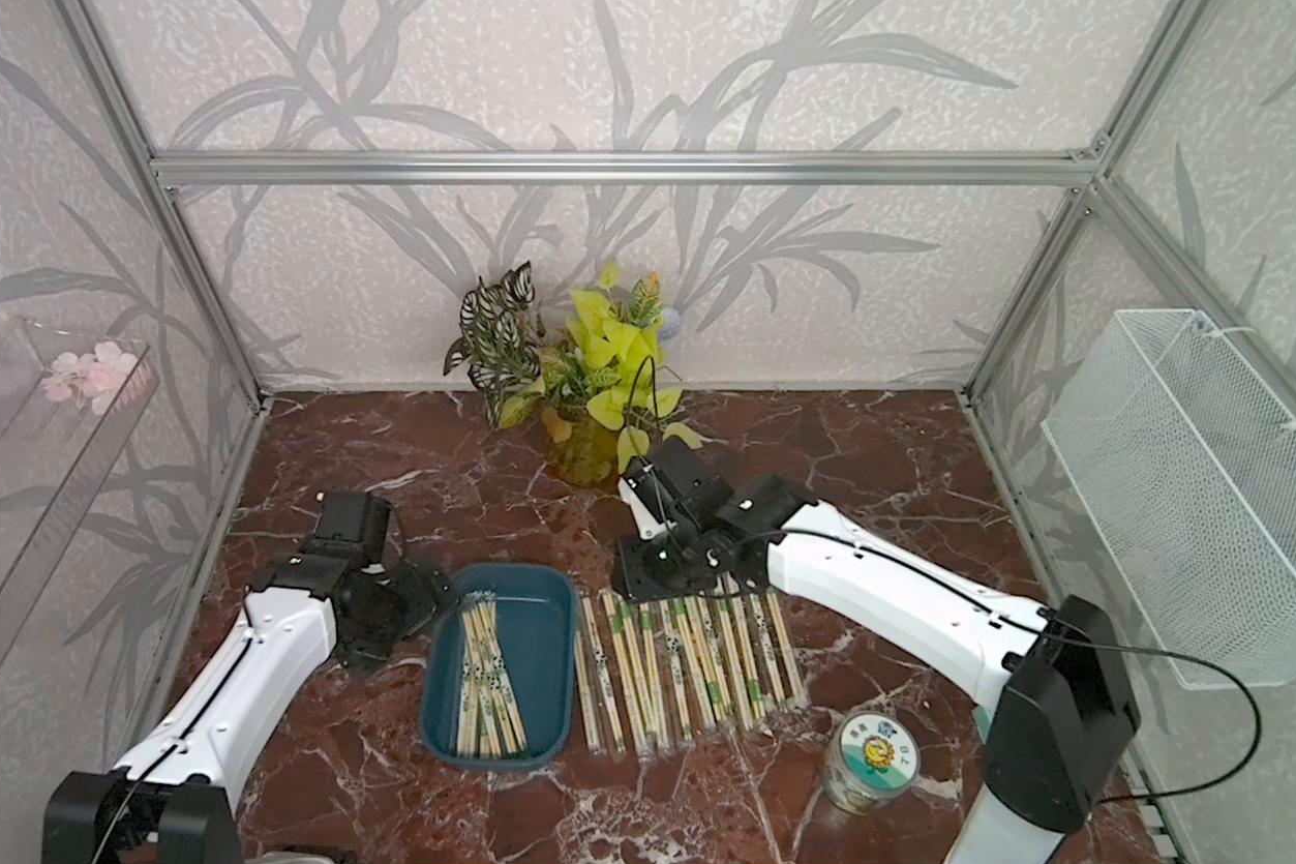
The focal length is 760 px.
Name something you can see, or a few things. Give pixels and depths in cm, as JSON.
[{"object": "pink artificial flower", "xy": [107, 378], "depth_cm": 77.3}, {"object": "white wire mesh basket", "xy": [1249, 574], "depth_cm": 62.6}]
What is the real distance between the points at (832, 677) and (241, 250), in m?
0.97
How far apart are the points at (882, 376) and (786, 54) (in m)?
0.58
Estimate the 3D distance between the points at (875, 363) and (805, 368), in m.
0.11
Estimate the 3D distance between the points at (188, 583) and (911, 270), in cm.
112.7
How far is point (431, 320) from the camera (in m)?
1.17
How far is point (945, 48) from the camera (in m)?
0.87
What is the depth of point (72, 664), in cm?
84.9
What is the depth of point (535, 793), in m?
0.84
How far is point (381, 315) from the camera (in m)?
1.16
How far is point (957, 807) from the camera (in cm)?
82.9
